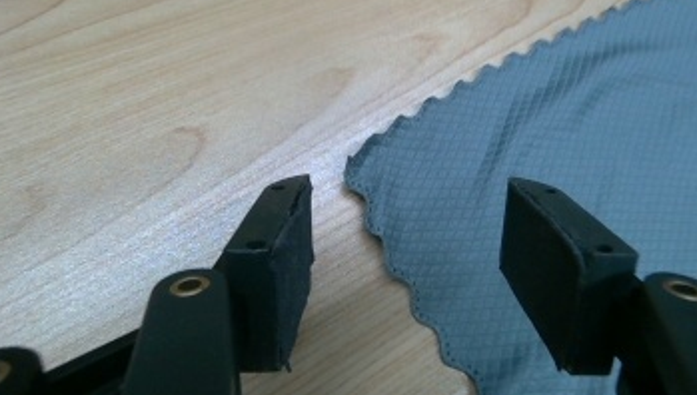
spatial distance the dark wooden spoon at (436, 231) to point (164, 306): No dark wooden spoon in view
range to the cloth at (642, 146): 15 centimeters
